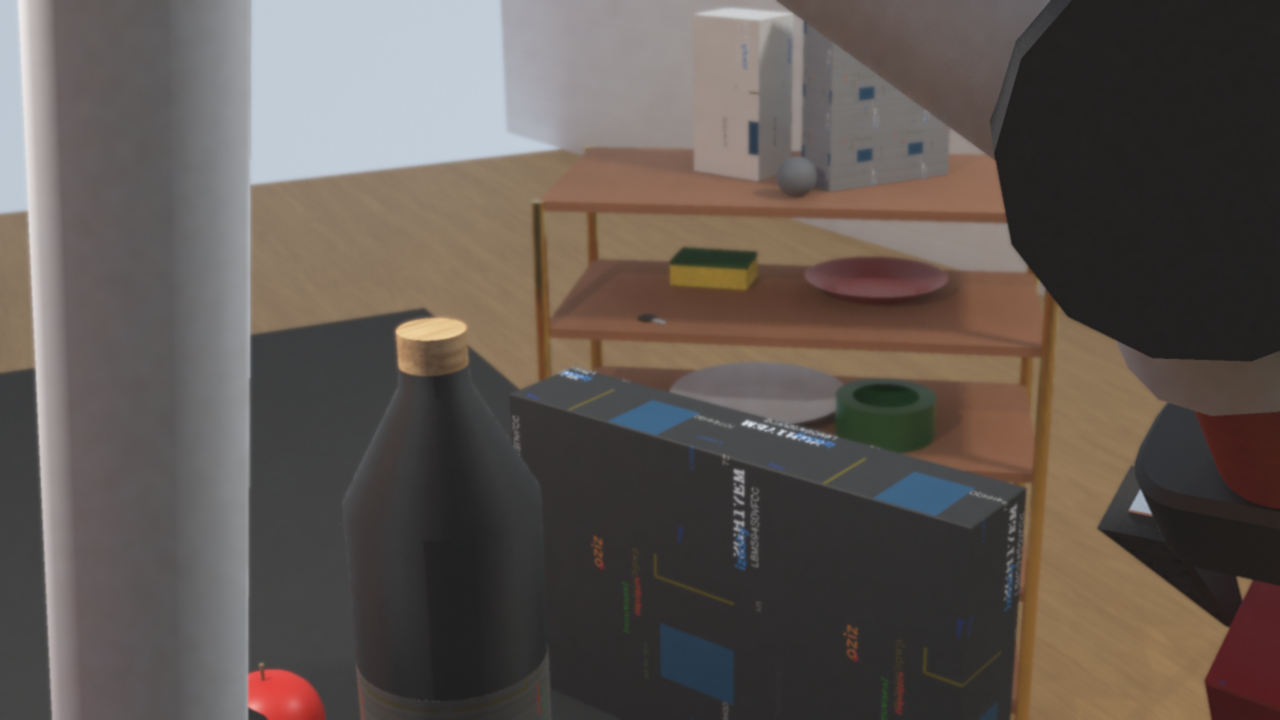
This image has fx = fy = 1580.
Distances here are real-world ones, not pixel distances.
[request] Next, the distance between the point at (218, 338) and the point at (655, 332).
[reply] 121.0 cm.
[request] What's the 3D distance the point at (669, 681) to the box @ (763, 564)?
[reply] 11.6 cm.
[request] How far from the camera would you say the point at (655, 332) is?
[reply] 172.7 cm.
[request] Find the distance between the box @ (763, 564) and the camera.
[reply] 84.5 cm.
